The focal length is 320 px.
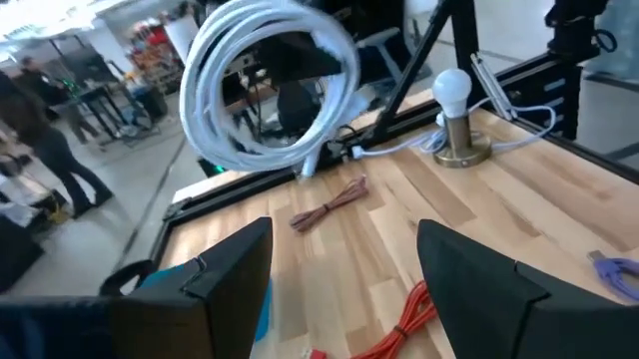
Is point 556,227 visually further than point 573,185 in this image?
No

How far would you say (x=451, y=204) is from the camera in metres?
0.492

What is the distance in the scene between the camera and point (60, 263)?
279.8 centimetres

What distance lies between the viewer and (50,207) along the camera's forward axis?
3625 mm

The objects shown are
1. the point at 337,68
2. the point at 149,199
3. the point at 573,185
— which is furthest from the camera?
the point at 149,199

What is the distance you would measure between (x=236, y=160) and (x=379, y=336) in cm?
25.6

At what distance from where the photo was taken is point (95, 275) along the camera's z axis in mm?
2442

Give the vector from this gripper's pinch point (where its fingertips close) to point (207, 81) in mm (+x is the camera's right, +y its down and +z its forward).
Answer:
(-92, -92, 122)

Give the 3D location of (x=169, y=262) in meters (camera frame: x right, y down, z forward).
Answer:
(-0.299, 0.157, 0.631)

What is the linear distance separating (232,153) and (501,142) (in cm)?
50.6

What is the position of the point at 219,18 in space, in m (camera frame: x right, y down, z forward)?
(-0.072, -0.116, 0.226)

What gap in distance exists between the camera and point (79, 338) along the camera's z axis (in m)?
0.035

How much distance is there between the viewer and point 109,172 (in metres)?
4.443

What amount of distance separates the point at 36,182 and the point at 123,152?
137.3 cm

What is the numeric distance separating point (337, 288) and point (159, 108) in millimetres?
5444

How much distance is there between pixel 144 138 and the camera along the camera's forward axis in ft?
16.930

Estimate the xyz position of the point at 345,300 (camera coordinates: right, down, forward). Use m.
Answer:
(0.032, 0.154, 0.421)

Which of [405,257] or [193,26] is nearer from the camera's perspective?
[405,257]

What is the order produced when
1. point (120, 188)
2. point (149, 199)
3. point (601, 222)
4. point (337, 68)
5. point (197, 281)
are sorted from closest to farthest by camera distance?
point (197, 281)
point (337, 68)
point (601, 222)
point (149, 199)
point (120, 188)

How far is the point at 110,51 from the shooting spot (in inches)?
174.87

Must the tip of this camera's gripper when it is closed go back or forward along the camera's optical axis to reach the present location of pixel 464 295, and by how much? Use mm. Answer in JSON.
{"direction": "back", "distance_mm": 31}

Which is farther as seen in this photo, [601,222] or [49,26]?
[49,26]

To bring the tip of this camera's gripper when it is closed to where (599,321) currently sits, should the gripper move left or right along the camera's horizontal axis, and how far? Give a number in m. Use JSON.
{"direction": "right", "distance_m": 0.030}

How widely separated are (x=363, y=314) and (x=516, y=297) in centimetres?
36.0

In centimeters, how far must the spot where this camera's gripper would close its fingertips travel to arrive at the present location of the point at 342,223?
44.0

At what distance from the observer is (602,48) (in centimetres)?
68.9

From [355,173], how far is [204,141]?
441 mm
